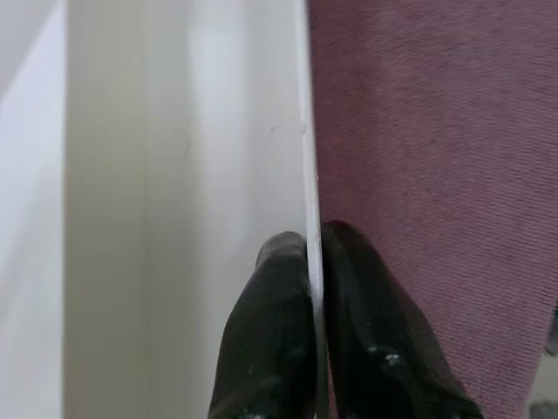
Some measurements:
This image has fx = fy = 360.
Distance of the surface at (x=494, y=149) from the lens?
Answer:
In camera coordinates, the surface at (x=494, y=149) has a depth of 14.7 centimetres.
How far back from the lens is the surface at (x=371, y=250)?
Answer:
The camera is separated from the surface at (x=371, y=250) by 7.5 centimetres.
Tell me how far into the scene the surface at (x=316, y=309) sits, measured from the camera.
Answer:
From the look of it, the surface at (x=316, y=309) is 6.9 centimetres from the camera.
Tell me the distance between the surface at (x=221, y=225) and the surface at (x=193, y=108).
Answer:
The real-world distance between the surface at (x=221, y=225) and the surface at (x=193, y=108) is approximately 5.3 centimetres.
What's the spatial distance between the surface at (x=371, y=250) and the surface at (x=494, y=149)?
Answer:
The surface at (x=371, y=250) and the surface at (x=494, y=149) are 10.5 centimetres apart.
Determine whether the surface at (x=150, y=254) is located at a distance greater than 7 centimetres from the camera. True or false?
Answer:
True.
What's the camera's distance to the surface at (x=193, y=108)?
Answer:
The distance from the camera to the surface at (x=193, y=108) comes out to 15.4 centimetres.
